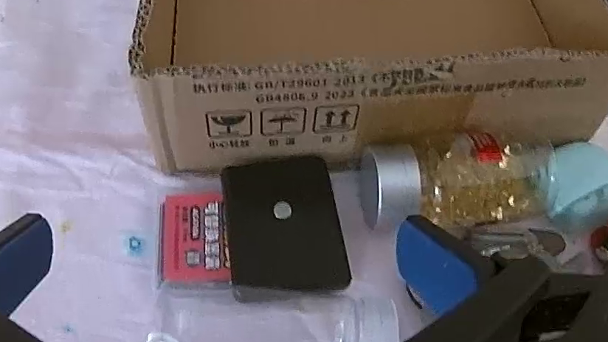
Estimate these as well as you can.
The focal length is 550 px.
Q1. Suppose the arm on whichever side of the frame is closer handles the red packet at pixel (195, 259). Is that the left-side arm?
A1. yes

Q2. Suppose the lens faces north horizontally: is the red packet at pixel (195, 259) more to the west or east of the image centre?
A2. west

